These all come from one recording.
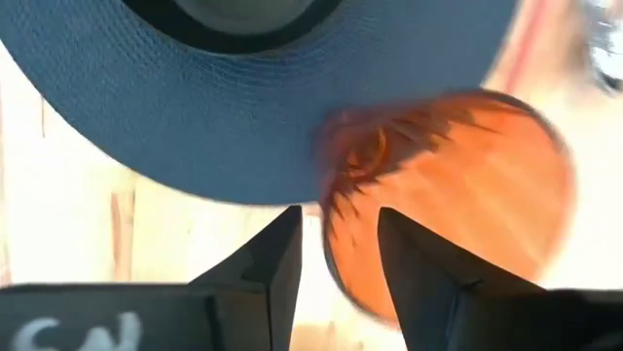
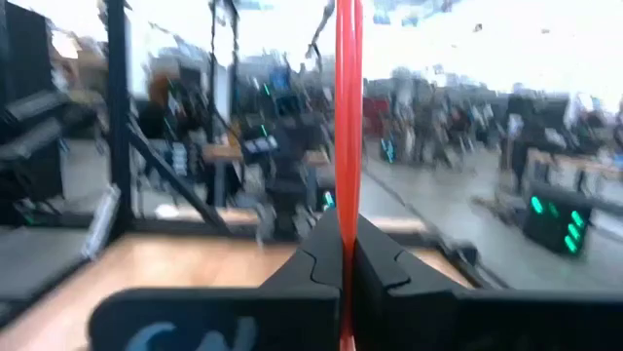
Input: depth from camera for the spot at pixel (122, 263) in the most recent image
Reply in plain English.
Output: Seen from the camera, the spot at pixel (122, 263) in the most recent image lies at a depth of 0.635 m.
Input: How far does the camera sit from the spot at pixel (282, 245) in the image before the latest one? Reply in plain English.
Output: The spot at pixel (282, 245) in the image before the latest one is at a depth of 0.076 m.
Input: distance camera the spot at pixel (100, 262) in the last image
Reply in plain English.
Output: The spot at pixel (100, 262) in the last image appears at a camera distance of 0.631 m.
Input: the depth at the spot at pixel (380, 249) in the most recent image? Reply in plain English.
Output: The spot at pixel (380, 249) in the most recent image is at a depth of 0.074 m.
